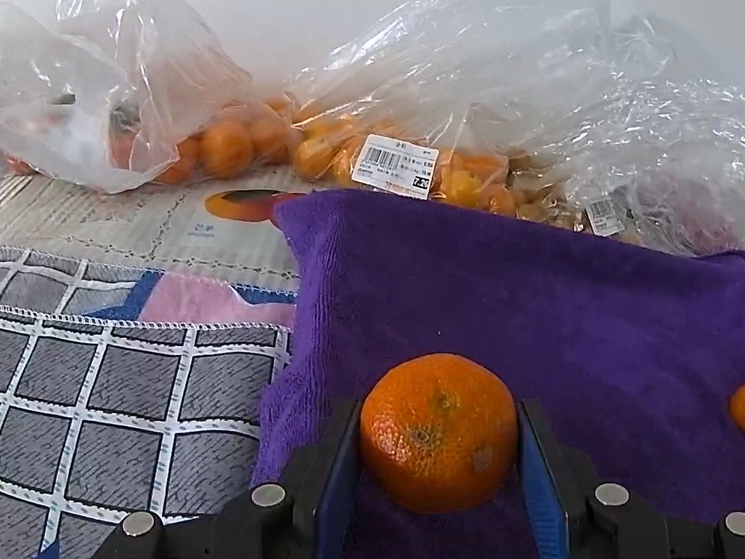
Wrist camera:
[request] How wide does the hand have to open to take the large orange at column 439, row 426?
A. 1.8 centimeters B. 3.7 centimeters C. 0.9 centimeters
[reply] B
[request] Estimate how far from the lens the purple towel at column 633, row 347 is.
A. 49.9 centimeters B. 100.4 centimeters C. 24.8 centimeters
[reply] C
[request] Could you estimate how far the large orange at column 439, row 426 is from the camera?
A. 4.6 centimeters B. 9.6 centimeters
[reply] B
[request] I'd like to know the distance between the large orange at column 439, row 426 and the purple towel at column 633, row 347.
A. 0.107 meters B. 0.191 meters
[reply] B
